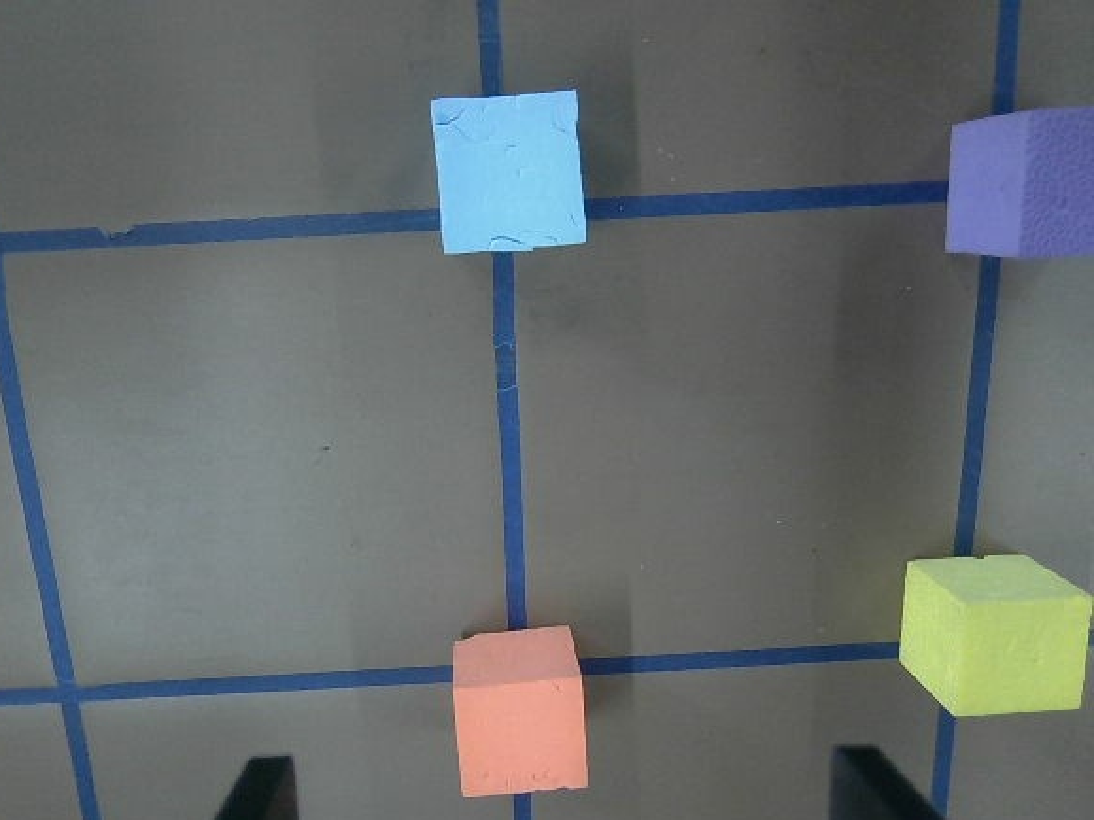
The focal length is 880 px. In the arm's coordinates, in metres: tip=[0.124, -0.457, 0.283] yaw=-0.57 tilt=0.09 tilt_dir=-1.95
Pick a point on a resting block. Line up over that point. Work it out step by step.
Resting block: at (994, 632)
Spot straight below the gripper: (510, 458)
Offset right in the picture ≈ 0.223 m
Offset up in the picture ≈ -0.077 m
Picture right, in the arm's axes = (cos(yaw), sin(yaw)) = (cos(-0.57), sin(-0.57)) = (0.842, -0.540)
Picture up, in the arm's axes = (-sin(yaw), cos(yaw)) = (0.540, 0.842)
Move = offset right × picture right + offset up × picture up = 0.223 × (0.842, -0.540) + (-0.077) × (0.540, 0.842) = (0.146, -0.185) m
Target = tip + move = (0.124, -0.457) + (0.146, -0.185) = (0.270, -0.642) m
Length of the move = √(0.146² + (-0.185)²) = 0.236 m
Lined up already (within 0.02 m)? 0.236 ≥ 0.02, so no
